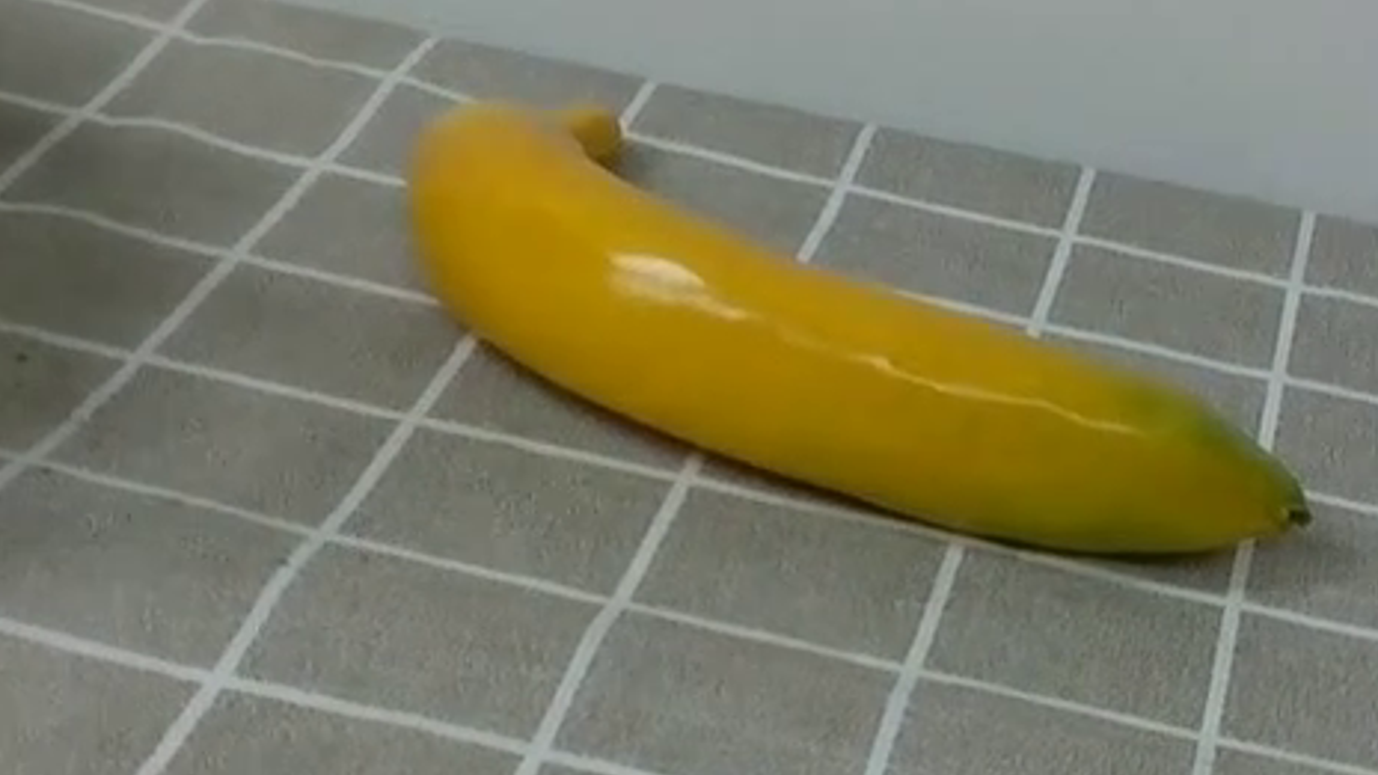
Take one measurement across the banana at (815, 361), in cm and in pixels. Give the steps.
Physical size: about 16.9 cm
Opposite edges: (408, 166), (1208, 551)
Apparent size = sqrt((1208 - 408)^2 + (551 - 166)^2) = 888 px
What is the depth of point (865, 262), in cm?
55.6
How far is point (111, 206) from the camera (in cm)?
53.3
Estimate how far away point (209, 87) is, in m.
0.583
